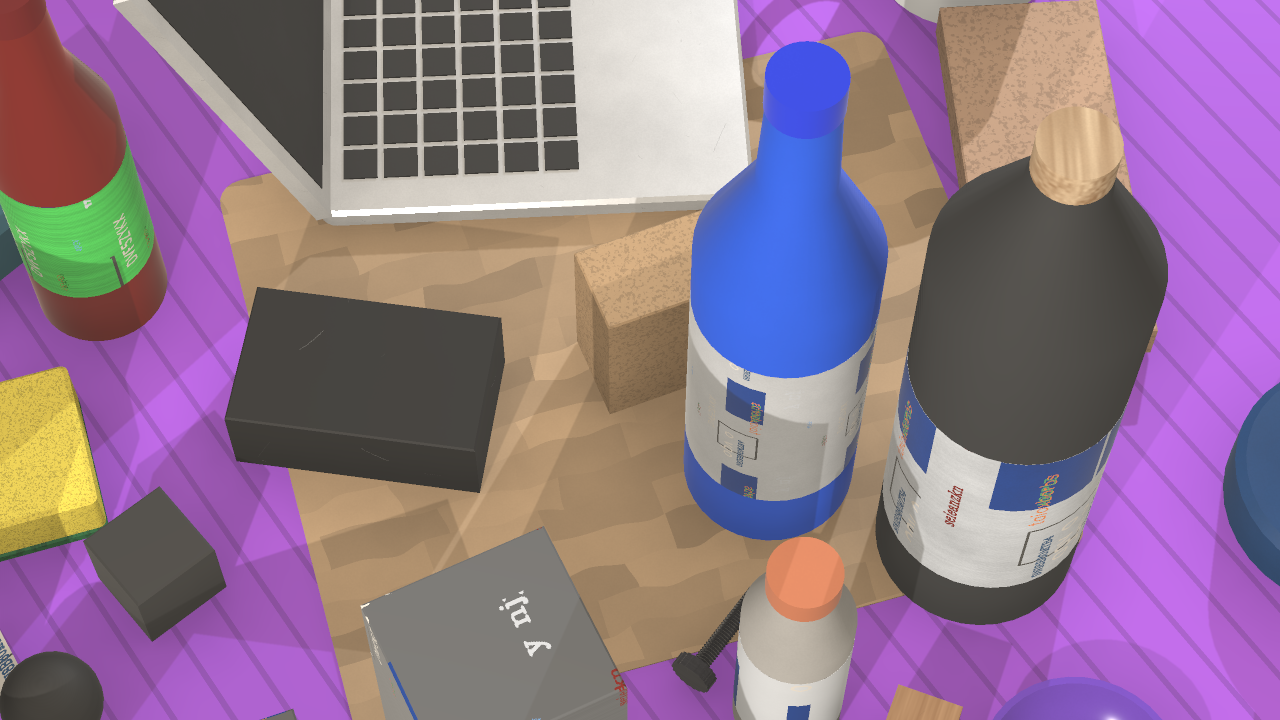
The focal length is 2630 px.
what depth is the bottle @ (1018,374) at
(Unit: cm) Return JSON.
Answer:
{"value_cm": 95.1}
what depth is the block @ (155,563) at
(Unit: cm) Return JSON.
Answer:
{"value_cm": 111.6}
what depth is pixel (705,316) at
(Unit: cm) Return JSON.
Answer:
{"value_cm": 102.9}
